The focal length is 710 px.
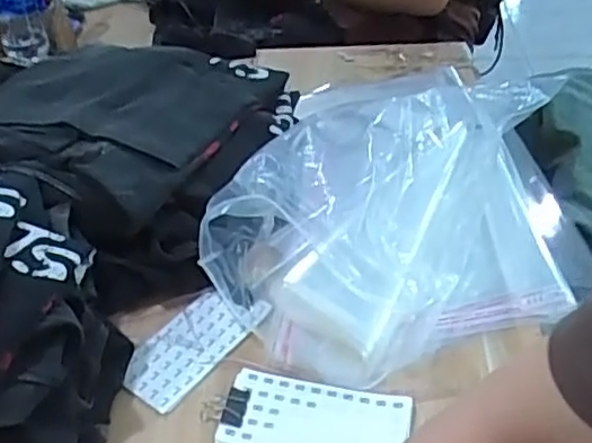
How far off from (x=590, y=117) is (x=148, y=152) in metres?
1.071

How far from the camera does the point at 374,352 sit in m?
0.584

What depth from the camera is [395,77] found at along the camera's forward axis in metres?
0.937

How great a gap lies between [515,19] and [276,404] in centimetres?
238.3

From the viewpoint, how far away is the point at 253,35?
1.075 metres

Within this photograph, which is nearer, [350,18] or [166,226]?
[166,226]

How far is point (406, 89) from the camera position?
91.4cm

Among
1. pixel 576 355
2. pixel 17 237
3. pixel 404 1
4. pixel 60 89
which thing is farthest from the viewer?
pixel 404 1

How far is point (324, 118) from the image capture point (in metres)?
0.762

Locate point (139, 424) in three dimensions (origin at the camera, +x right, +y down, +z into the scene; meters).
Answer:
(-0.123, 0.160, 0.566)

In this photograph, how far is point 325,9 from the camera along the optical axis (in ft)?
3.713

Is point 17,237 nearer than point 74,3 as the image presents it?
Yes

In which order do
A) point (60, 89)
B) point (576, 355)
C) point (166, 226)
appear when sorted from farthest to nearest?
point (60, 89) > point (166, 226) > point (576, 355)

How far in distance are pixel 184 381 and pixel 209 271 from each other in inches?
3.95

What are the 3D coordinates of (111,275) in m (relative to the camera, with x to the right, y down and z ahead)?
(-0.167, 0.049, 0.648)

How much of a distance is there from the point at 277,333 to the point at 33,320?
0.672ft

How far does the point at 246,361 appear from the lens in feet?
1.953

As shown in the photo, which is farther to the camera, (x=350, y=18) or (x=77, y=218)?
(x=350, y=18)

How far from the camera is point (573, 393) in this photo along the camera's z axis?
0.298 m

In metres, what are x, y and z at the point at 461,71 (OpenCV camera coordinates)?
(0.221, -0.200, 0.940)

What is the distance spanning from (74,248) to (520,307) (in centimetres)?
37.6

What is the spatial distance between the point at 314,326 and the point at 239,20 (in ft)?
2.177

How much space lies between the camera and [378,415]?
55.0 cm
